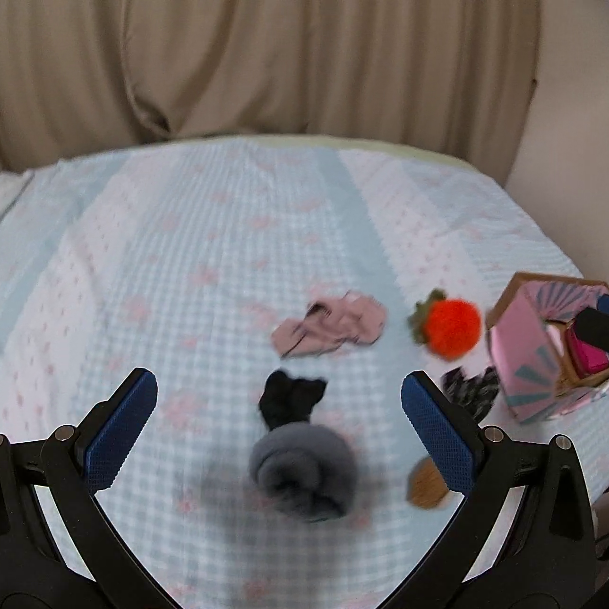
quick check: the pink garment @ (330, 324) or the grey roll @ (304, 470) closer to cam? The grey roll.
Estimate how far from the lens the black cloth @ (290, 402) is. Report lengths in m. 0.259 m.
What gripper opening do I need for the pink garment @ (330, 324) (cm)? 6.2 cm.
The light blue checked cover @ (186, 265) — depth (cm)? 41.1 cm.
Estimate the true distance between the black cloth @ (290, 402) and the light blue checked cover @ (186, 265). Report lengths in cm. 25.4 cm.
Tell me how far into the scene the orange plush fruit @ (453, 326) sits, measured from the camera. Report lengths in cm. 29.4 cm.
